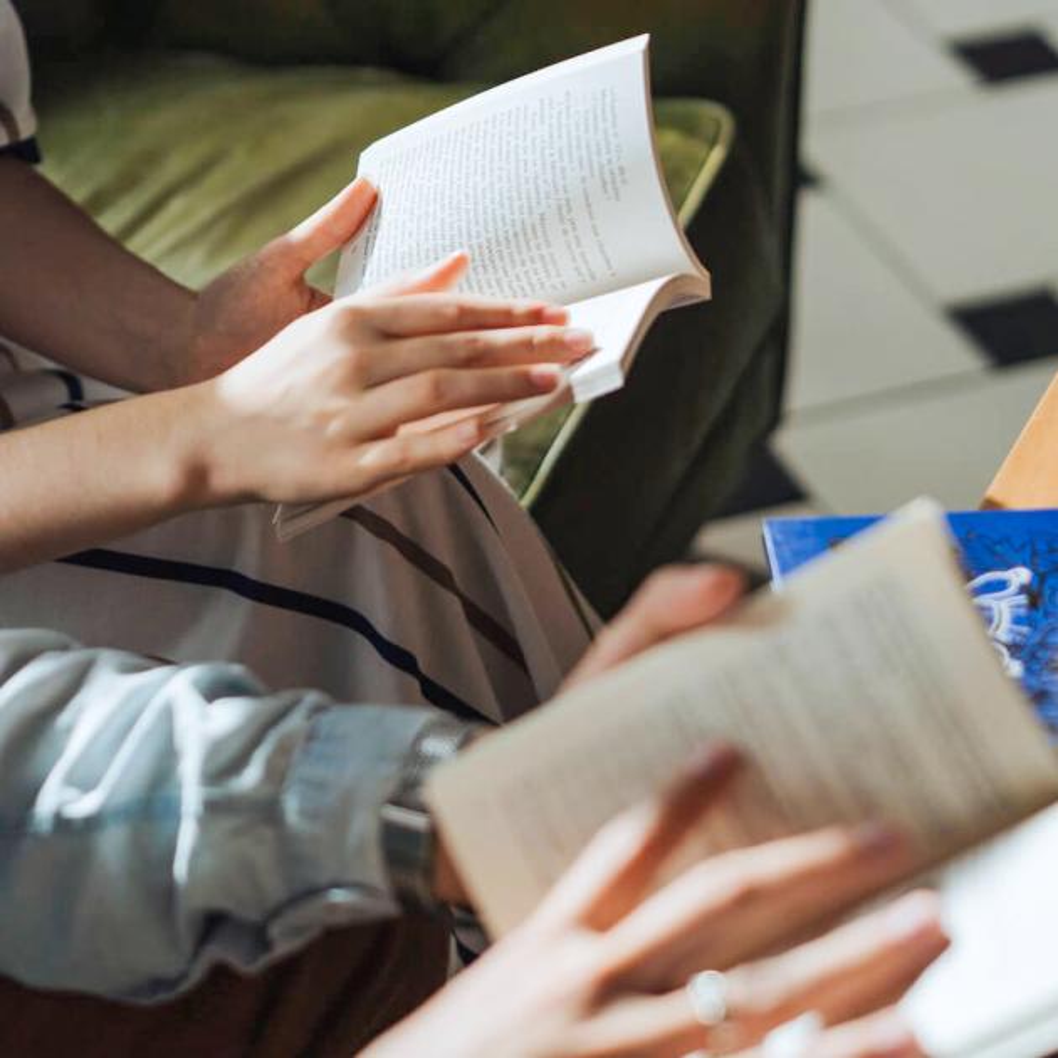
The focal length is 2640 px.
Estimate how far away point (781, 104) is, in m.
1.479
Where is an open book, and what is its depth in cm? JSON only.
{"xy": [536, 215], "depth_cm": 110.4}
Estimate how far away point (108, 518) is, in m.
1.043
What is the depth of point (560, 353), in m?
1.035
